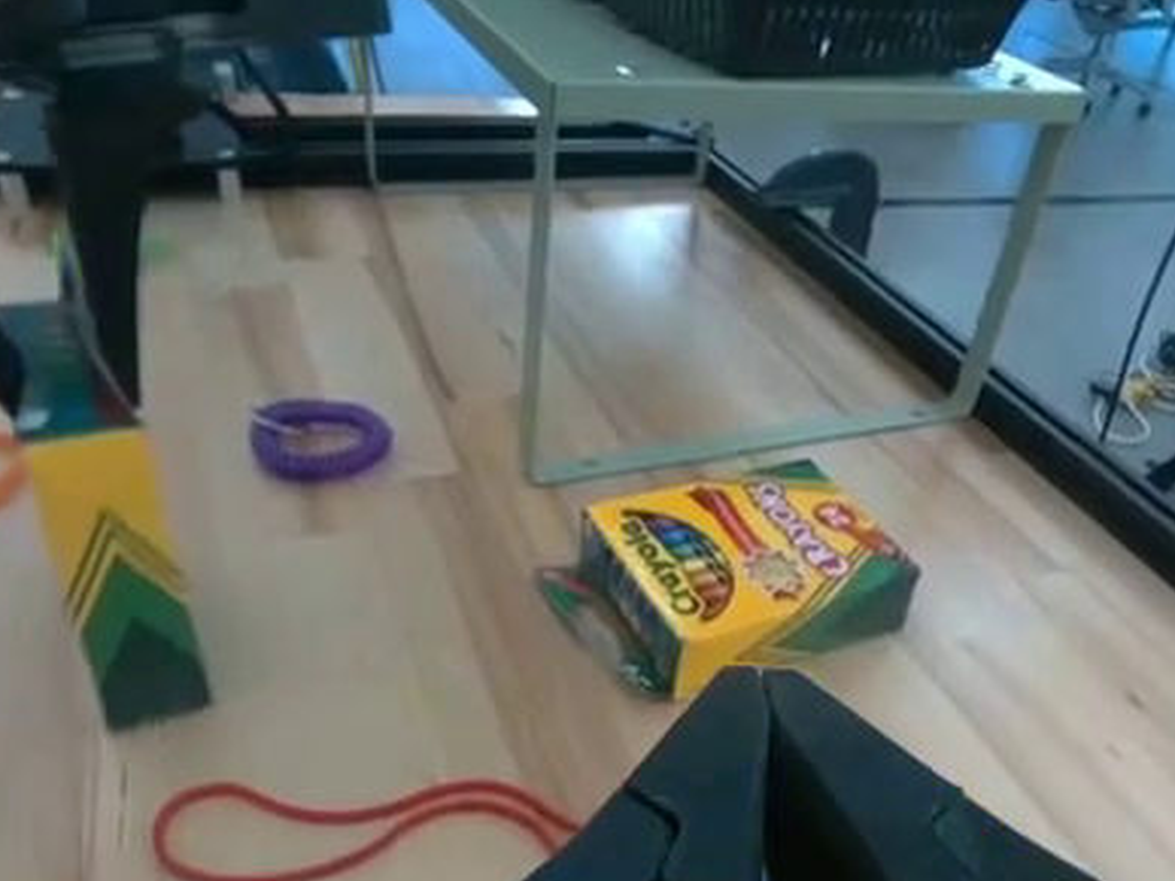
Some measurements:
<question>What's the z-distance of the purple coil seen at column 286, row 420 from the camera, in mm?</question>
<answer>Maybe 396 millimetres.</answer>
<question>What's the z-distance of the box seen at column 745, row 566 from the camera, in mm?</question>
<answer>Maybe 330 millimetres.</answer>
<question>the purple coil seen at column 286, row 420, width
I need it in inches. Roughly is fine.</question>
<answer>About 2 inches.</answer>
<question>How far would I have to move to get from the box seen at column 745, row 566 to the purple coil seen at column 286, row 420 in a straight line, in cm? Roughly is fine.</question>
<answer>Looks like 20 centimetres.</answer>
